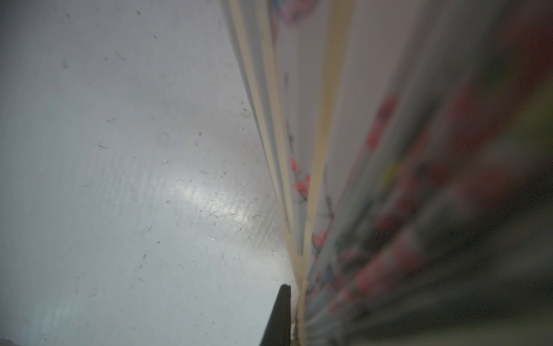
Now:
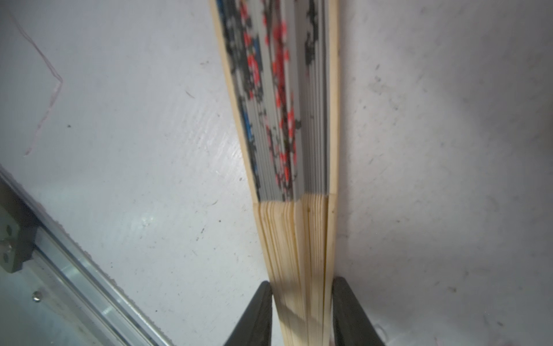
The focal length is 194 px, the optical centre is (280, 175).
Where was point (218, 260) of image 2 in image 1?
[167, 276]
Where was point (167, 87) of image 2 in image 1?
[77, 147]
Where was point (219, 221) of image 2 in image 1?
[159, 241]
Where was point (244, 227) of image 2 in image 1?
[181, 238]
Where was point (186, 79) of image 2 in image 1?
[94, 136]
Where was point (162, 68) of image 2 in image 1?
[68, 133]
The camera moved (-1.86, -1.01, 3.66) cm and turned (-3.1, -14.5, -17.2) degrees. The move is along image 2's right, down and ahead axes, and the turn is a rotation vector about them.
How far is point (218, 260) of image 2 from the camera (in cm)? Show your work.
Same point in image 1: (167, 276)
Lens distortion: small, but non-square pixels can throw off triangulation
Depth: about 10.8 cm
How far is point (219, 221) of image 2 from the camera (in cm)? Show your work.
Same point in image 1: (159, 241)
Lens distortion: small
With the camera's turn undone = (159, 241) rotated by (3.1, 14.5, 17.2) degrees = (209, 196)
Parallax in y = 196 - 221 = -25 px
Pixels from centre = 196 - 175 = 21 px
Depth = (focal length * move down - pixels from centre * move ahead) / parallax = (194 * (-1.01) - 21 * 3.66) / (-25) = (-195.94 - 76.86) / (-25) = -272.8 / (-25) = 10.9 cm
